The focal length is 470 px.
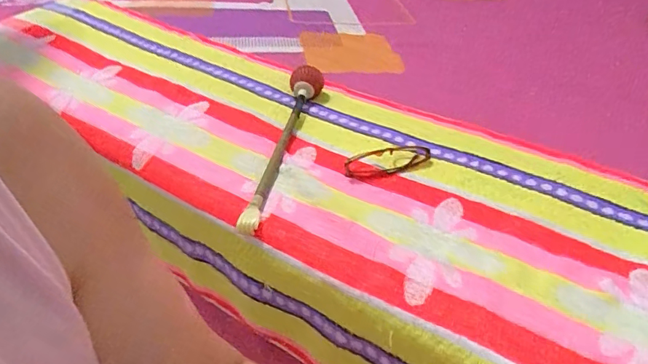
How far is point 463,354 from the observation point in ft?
1.550

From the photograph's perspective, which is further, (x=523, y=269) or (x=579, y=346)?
(x=523, y=269)

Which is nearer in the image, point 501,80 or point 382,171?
point 382,171

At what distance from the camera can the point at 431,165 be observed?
0.686 meters

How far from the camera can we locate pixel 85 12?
105.0 cm

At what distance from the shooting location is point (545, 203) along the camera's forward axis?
2.055ft

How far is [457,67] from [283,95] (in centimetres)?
61.6

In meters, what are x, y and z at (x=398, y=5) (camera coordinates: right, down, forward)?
(0.192, -0.458, 1.210)

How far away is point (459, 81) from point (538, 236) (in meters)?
0.806

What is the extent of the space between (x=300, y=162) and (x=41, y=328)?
1.632ft

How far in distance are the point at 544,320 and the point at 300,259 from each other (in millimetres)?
274

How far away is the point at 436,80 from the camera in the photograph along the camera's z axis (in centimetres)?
128.0

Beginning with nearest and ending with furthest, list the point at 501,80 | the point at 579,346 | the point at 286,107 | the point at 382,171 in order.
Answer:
the point at 579,346
the point at 382,171
the point at 286,107
the point at 501,80

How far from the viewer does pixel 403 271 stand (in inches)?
21.27

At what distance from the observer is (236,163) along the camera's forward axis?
0.694 m

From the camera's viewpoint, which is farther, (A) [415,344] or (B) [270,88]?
(B) [270,88]

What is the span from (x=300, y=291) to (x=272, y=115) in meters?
0.317

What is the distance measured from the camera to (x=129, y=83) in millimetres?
842

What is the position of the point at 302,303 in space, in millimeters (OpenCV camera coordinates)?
(-27, 156, 601)

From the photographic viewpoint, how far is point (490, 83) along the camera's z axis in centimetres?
119.2

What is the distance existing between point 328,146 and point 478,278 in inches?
12.35

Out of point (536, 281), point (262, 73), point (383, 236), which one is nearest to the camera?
point (536, 281)

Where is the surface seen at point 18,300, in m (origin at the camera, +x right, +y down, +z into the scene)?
(-0.124, 0.048, 0.189)
